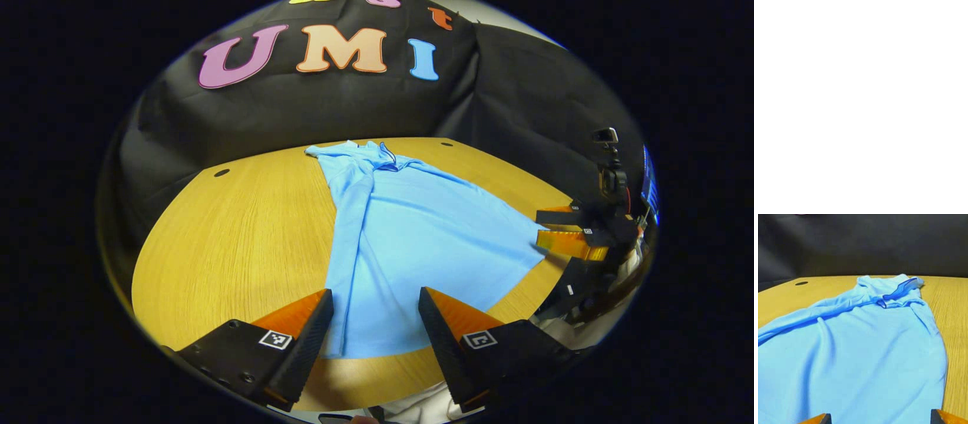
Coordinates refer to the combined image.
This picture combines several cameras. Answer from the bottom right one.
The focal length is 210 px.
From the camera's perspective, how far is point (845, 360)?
27.3 cm

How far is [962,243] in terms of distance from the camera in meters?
0.62

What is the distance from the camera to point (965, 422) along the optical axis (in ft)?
0.35

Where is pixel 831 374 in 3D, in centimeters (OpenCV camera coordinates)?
(-4.1, 7.9, 24.7)

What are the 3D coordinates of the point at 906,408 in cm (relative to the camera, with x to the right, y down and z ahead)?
(4.2, 10.0, 18.0)

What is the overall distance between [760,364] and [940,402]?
259mm

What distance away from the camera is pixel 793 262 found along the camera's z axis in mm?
907

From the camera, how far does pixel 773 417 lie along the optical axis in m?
0.18

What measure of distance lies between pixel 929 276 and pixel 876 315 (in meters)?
0.41

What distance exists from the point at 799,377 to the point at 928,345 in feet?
0.60

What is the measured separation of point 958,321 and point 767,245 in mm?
967

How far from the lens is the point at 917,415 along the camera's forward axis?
169 millimetres

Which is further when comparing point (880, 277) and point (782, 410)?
point (880, 277)

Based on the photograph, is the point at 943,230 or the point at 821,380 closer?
the point at 821,380

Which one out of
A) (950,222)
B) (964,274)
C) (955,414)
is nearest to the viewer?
(955,414)

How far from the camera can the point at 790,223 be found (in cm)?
80.5

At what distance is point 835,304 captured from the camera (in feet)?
1.50
